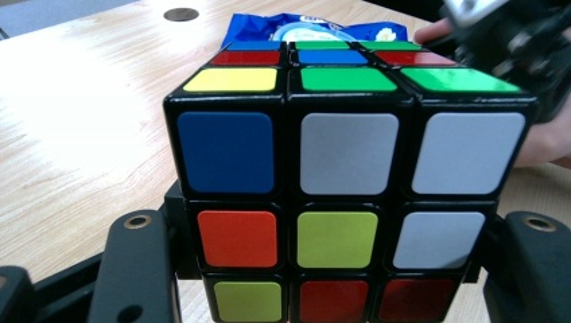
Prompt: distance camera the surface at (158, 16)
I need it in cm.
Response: Around 41.0cm

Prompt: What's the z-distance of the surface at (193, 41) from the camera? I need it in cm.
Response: Around 36.9cm

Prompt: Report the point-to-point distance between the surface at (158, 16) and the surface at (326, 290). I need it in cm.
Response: Around 45.3cm

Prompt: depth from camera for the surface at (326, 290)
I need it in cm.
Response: Around 7.5cm

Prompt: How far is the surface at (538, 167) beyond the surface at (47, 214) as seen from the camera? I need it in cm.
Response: Around 5.8cm

